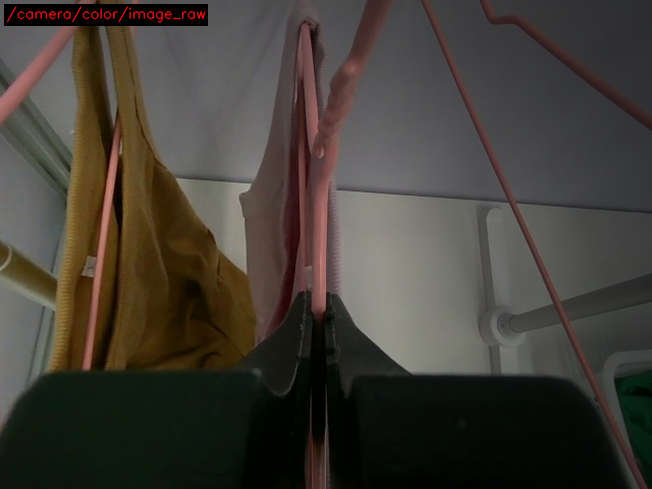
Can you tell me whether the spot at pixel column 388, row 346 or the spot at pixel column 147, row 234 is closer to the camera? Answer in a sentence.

I'd say the spot at pixel column 147, row 234.

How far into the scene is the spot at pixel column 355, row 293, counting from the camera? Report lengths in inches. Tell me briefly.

Somewhere near 21.3 inches.

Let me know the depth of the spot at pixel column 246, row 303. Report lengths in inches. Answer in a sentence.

That's 19.5 inches.

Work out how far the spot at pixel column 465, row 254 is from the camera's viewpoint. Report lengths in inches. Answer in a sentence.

It's about 23.5 inches away.

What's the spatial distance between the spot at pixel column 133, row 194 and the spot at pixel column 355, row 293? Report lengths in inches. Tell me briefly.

About 14.0 inches apart.

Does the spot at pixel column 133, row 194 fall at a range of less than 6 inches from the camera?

no

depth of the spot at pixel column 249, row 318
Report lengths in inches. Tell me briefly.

19.2 inches, roughly.

